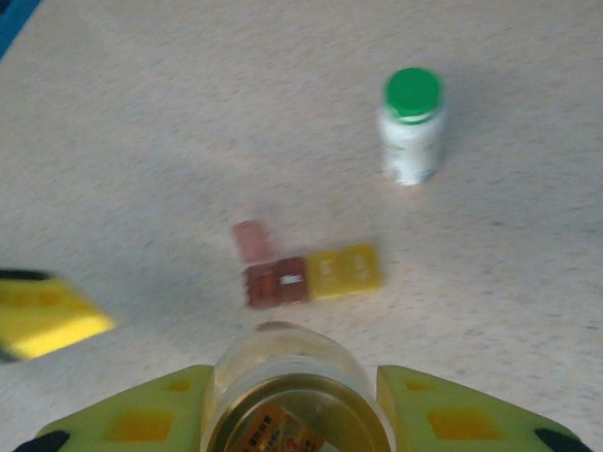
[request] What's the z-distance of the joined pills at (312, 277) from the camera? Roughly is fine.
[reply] 34 centimetres
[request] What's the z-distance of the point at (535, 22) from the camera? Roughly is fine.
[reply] 41 centimetres
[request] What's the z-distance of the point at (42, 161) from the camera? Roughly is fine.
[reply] 50 centimetres
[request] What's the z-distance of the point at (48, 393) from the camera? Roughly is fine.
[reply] 38 centimetres
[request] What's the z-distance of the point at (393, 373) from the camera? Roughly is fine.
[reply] 8 centimetres
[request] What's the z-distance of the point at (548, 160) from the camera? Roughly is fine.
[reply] 36 centimetres
